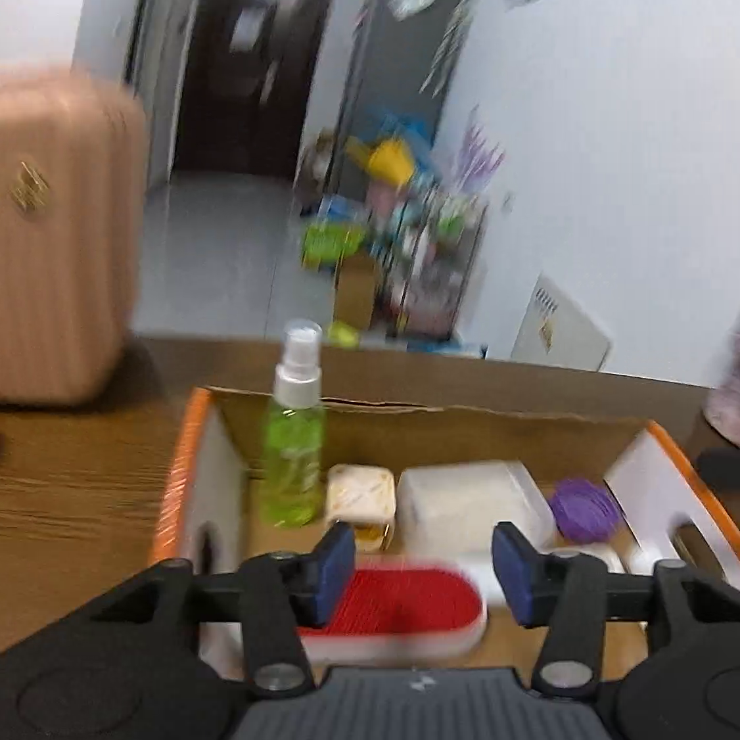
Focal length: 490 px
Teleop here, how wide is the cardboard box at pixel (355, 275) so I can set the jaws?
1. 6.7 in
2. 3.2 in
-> 1.
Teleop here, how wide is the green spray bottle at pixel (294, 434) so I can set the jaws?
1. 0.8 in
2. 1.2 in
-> 2.
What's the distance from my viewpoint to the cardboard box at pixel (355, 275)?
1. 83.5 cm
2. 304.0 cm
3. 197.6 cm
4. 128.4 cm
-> 3.
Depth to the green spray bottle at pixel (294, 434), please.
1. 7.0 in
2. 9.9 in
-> 2.
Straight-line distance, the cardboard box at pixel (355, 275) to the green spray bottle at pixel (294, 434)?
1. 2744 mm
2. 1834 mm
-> 2.
